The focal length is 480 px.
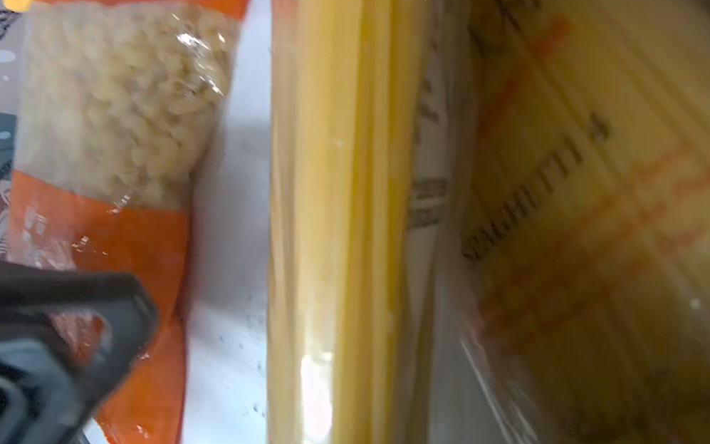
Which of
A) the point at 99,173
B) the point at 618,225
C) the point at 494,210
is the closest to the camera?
the point at 618,225

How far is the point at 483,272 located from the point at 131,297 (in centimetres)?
8.9

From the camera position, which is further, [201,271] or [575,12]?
[201,271]

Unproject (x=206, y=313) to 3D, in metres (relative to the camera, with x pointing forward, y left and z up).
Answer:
(0.258, 0.081, -0.046)

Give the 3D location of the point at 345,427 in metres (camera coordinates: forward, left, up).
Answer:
(0.062, 0.001, -0.024)

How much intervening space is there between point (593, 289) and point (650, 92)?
0.107 ft

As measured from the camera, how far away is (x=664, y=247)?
78mm

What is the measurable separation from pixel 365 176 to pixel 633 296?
0.052 m

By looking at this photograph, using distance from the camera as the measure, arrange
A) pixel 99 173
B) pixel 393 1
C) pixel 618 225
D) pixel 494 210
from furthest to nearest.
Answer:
pixel 99 173, pixel 494 210, pixel 618 225, pixel 393 1

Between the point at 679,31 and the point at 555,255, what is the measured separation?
41mm

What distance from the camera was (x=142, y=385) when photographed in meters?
0.259

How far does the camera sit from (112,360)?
13.0 cm

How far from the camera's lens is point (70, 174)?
0.843 feet

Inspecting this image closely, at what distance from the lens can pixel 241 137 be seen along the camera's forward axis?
0.807 ft

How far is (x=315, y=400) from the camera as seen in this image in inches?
2.45

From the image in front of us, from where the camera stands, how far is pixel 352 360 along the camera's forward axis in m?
0.062

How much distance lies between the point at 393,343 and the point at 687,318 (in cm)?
4.6

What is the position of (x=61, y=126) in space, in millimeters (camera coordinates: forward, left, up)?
(268, 170, 52)

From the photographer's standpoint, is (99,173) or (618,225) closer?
(618,225)

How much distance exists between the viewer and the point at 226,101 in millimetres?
259

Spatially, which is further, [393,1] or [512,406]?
[512,406]

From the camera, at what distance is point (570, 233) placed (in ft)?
0.298

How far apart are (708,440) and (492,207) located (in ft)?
0.168
